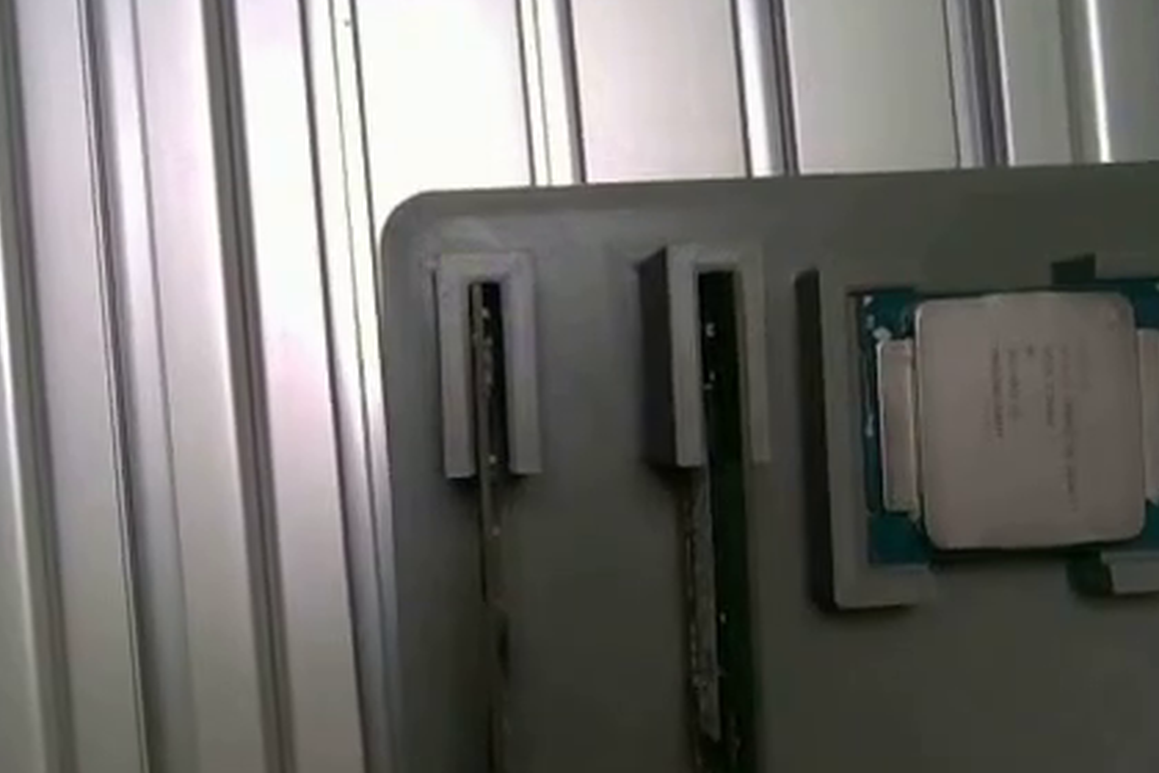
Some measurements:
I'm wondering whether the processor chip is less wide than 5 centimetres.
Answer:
yep
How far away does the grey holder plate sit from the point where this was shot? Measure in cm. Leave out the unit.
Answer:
19.1
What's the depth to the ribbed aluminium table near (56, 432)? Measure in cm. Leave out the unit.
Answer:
19.9
